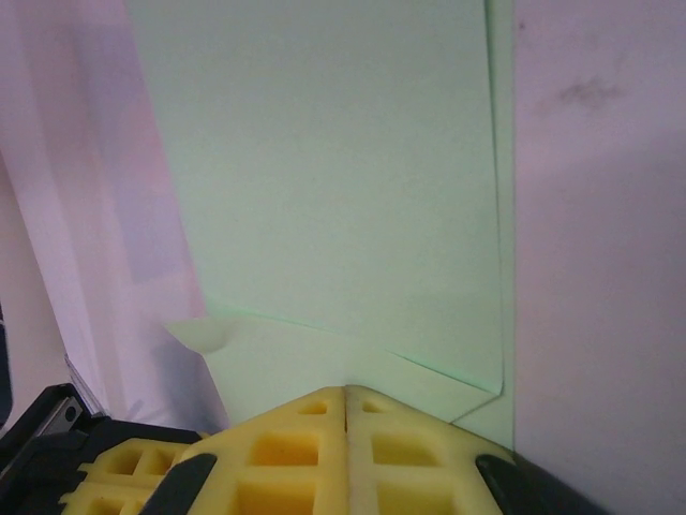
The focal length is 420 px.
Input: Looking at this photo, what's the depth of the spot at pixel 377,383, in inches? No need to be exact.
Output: Looks like 3 in.
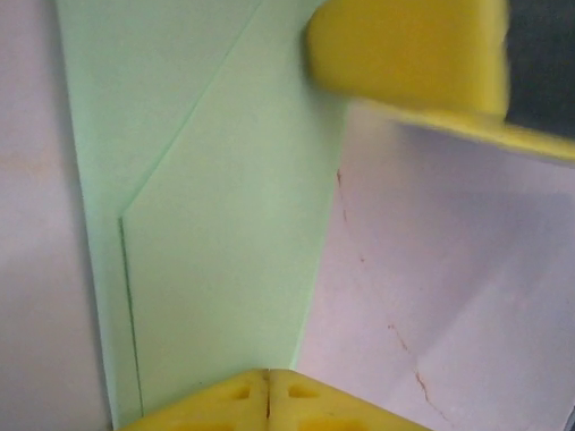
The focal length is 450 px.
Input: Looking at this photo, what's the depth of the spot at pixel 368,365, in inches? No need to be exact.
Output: Looks like 5 in.
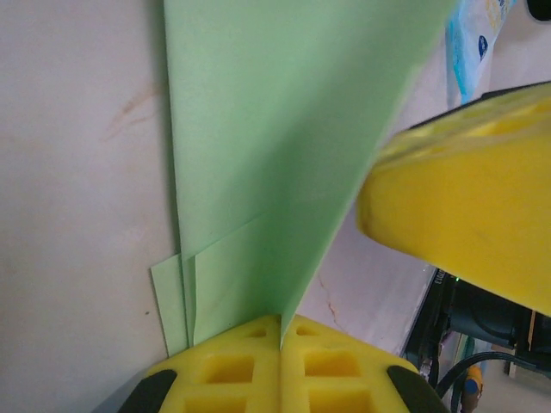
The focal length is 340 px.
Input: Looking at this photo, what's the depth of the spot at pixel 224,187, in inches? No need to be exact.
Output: Looks like 3 in.
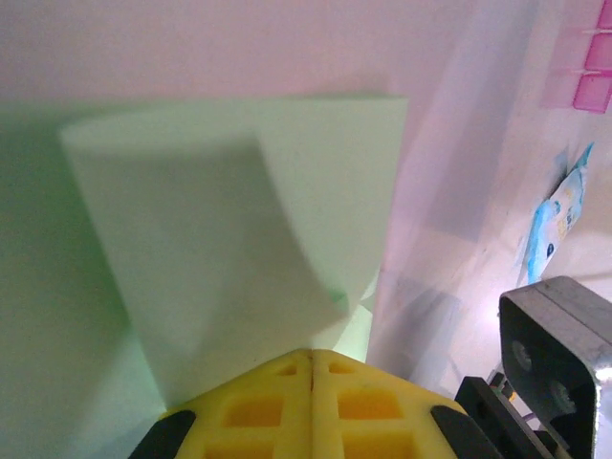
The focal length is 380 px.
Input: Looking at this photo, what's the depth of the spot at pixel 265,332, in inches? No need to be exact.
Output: Looks like 3 in.
